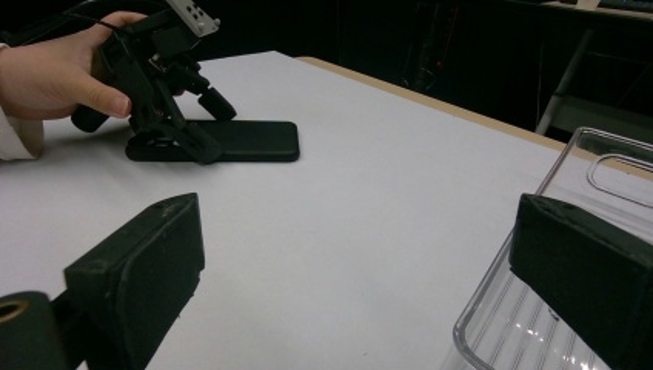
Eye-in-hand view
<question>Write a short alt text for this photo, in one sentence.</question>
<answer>A hand holds a black mechanical device over a flat black object on a white table, with a clear container to the right.</answer>
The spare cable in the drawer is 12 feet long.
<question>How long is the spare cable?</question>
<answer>12 feet</answer>
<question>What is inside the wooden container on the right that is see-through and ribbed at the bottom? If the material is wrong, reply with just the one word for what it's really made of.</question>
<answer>Plastic</answer>
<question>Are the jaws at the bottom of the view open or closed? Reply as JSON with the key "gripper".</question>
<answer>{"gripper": "open"}</answer>
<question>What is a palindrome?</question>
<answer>A palindrome is a word or phrase that reads the same forwards and backwards, such as "level".</answer>
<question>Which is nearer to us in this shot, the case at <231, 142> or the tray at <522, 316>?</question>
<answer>the tray</answer>
